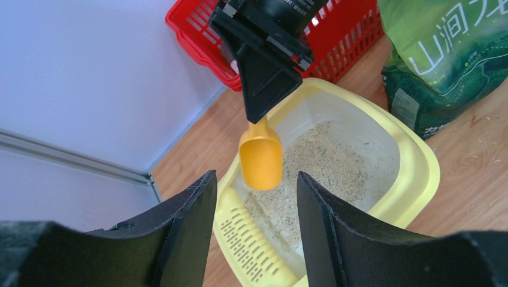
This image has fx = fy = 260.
If you pull the green bag near column 445, row 68 toward the centre of the photo, on which side of it are you, right or left?
1: left 2: right
1: left
Imagine wiping the image blank with a sideways stroke beginning at the right border. Does the green bag near column 445, row 68 vanish ahead of the centre point?
1: no 2: yes
2: yes
